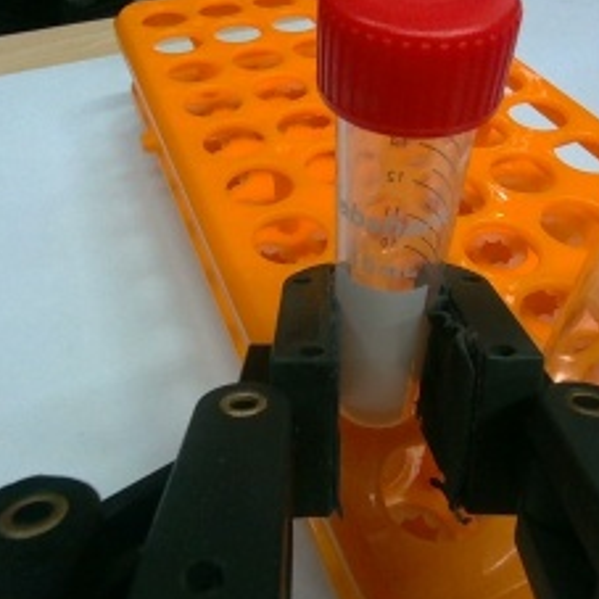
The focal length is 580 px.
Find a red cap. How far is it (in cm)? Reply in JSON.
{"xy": [418, 35], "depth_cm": 4.6}
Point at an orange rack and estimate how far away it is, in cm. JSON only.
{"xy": [217, 43], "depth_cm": 20.7}
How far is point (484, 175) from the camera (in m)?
0.155
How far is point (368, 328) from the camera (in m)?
0.078
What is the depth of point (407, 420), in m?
0.093
